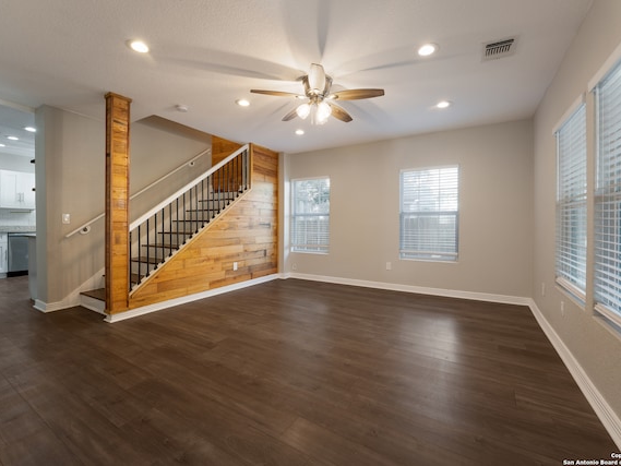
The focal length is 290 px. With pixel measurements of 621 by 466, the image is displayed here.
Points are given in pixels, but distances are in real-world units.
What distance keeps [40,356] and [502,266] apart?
5.52 meters

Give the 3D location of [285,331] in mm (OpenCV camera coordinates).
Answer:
(-274, 1065, 3095)

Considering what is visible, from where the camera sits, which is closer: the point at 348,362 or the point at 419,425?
the point at 419,425

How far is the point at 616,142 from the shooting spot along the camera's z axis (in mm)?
1742

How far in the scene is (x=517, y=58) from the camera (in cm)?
261

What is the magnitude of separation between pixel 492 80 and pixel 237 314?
392 centimetres

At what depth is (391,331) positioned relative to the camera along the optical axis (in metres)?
3.10

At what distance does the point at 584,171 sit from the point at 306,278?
4.65m

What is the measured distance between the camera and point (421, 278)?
4824 millimetres

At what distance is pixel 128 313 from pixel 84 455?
93.1 inches

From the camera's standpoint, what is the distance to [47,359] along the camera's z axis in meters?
2.40

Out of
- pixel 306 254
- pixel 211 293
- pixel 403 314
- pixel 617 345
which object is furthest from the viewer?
pixel 306 254

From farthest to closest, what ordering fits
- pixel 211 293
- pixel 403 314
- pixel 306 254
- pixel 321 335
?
pixel 306 254, pixel 211 293, pixel 403 314, pixel 321 335

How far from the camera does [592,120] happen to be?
1948mm

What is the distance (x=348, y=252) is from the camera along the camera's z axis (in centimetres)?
552

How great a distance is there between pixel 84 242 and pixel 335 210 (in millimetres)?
4111

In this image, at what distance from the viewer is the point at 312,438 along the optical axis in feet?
5.07

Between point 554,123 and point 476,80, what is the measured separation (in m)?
0.87

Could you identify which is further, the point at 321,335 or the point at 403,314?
the point at 403,314

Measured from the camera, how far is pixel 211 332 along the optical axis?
120 inches

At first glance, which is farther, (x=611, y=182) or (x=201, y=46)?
(x=201, y=46)

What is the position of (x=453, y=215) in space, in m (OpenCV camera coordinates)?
(2.29, -0.28, 4.61)

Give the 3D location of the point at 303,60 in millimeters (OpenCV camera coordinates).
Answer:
(-62, -1582, 2621)
